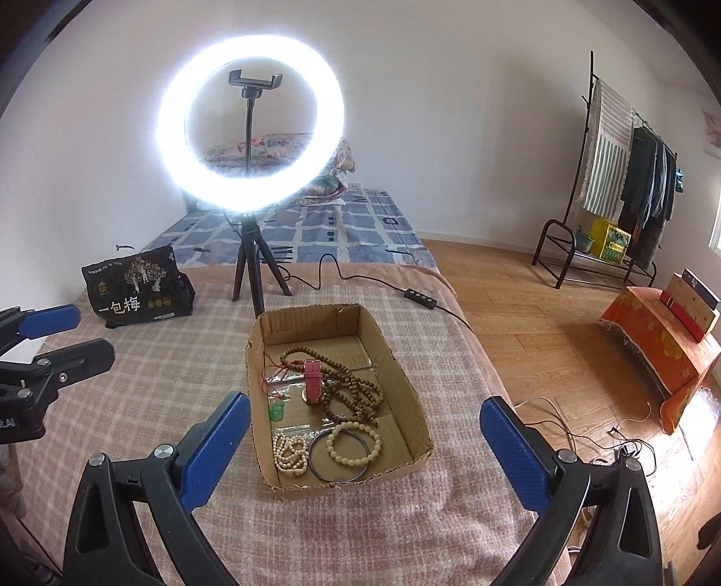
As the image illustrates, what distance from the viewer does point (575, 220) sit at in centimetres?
151.1

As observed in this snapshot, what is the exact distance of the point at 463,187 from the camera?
5.236 ft

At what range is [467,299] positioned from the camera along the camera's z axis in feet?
4.03

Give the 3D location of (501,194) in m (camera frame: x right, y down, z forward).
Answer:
(0.951, -0.819, 1.610)

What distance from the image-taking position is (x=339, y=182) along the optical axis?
1.10 metres

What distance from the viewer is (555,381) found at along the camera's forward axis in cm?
83.3

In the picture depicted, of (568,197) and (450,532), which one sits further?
(568,197)

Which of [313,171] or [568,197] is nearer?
[313,171]

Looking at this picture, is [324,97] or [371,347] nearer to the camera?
[324,97]

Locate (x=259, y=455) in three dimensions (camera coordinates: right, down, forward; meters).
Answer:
(-0.097, 0.133, 0.224)

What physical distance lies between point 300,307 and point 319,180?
89.1 centimetres

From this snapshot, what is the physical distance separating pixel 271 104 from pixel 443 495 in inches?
69.82

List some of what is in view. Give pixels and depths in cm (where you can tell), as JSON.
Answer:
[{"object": "long brown bead string", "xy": [355, 392]}, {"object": "black printed bag", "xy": [135, 289], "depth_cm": 39.4}, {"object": "cream bead bracelet", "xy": [354, 444]}, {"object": "shallow cardboard tray", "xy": [397, 360]}, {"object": "black tripod", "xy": [253, 264], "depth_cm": 41.9}, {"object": "red-strapped watch", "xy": [312, 381], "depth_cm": 31.0}]

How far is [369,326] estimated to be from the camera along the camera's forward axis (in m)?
0.41

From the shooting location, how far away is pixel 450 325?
502mm

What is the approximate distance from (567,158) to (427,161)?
113.9 centimetres

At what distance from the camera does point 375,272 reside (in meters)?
0.65

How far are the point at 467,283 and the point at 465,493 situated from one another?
123.2cm
